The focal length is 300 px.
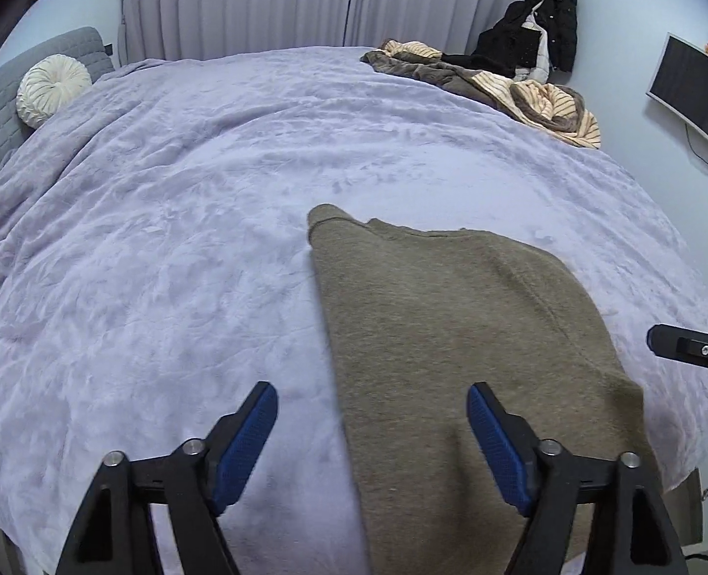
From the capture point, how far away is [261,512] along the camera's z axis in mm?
134

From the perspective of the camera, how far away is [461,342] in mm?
168

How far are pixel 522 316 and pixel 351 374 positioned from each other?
0.414 ft

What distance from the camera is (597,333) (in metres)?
0.182

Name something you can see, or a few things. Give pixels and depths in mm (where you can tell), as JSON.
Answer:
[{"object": "monitor", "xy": [707, 107]}, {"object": "round white cushion", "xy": [52, 90]}, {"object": "grey headboard", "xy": [5, 97]}, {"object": "brown knit garment", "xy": [447, 323], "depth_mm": 176}, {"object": "lilac bedspread", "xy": [172, 225], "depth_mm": 294}]

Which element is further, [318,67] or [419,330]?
[318,67]

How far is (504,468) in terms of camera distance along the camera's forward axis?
7.0 centimetres

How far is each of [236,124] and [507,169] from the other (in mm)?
479

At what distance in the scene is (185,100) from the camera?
23.55 inches

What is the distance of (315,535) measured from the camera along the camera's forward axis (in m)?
0.127

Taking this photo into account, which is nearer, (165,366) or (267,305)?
(165,366)

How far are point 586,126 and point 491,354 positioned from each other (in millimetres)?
841

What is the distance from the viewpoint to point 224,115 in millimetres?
472

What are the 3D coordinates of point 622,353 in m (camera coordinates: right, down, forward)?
(0.269, 0.063, 0.209)

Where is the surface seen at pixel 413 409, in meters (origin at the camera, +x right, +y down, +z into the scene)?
(0.030, 0.062, 0.143)

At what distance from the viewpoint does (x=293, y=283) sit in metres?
0.254

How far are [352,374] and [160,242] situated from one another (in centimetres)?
25.7

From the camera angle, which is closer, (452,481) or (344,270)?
(452,481)
